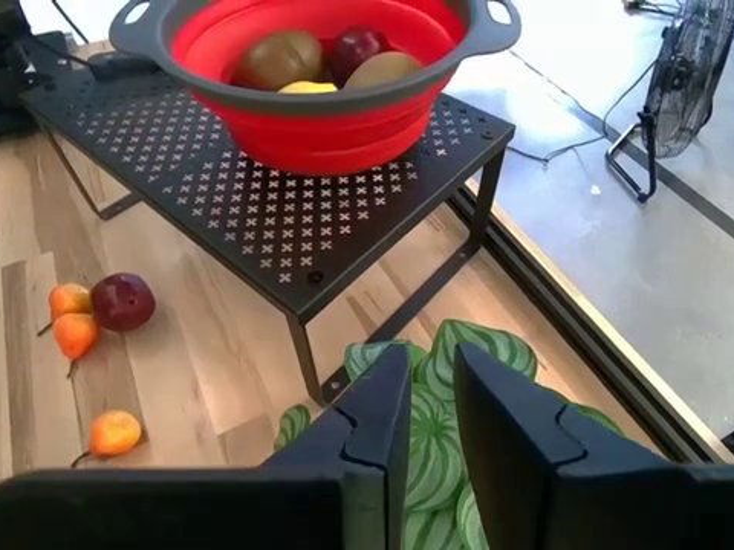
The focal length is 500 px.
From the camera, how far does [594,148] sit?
186.6 cm

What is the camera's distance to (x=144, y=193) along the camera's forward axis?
12.76 inches

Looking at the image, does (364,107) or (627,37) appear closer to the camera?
(364,107)

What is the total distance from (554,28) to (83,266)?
105.49 inches

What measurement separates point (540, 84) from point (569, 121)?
0.289 meters

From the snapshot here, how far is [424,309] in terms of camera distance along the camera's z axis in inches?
16.72

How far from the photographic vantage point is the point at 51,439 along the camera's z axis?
0.366 metres

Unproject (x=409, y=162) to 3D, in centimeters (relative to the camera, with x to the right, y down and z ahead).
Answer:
(2.9, -7.6, 33.5)

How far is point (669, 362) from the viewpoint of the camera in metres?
1.296

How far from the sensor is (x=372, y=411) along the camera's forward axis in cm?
7.2

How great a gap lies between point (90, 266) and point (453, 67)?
379mm

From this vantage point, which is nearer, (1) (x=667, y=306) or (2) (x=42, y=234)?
(2) (x=42, y=234)

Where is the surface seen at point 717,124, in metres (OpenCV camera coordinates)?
(1.442, -0.619, 1.938)

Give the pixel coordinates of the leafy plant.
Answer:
(451, 449)

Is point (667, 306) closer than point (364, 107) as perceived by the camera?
No

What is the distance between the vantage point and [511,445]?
7.0cm

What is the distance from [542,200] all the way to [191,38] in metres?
1.561

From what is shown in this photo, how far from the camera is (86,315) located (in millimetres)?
409
